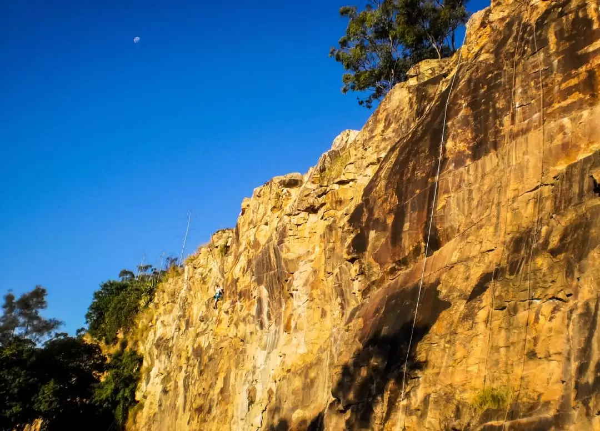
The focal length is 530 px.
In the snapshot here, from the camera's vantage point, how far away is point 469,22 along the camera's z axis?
60.2 feet

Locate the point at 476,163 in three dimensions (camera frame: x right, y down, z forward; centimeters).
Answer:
(477, -140, 1422)

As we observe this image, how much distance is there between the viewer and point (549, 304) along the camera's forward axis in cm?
1084

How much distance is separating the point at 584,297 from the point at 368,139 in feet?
38.7

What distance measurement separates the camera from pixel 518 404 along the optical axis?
33.8ft

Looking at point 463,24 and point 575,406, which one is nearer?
point 575,406

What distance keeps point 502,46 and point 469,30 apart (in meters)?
3.43

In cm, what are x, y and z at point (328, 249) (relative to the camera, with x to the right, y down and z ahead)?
(104, 125, 1964)

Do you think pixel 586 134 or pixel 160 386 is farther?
pixel 160 386

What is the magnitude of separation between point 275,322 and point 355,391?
27.1 ft

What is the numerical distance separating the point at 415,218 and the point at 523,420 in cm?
666

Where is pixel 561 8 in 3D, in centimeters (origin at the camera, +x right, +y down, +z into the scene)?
(690, -545, 1391)

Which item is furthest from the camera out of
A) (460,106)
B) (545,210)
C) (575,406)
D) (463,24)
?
(463,24)

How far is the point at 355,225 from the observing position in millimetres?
17750

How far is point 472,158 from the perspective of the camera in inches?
568

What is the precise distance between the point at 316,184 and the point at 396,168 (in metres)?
6.32

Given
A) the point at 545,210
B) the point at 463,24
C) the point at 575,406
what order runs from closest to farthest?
the point at 575,406
the point at 545,210
the point at 463,24

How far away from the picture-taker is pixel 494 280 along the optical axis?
12156mm

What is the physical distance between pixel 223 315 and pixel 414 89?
1555cm

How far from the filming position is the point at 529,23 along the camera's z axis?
14688 mm

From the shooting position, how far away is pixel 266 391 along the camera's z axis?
20797mm

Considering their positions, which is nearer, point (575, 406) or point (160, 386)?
point (575, 406)

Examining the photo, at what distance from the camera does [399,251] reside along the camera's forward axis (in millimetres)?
15602
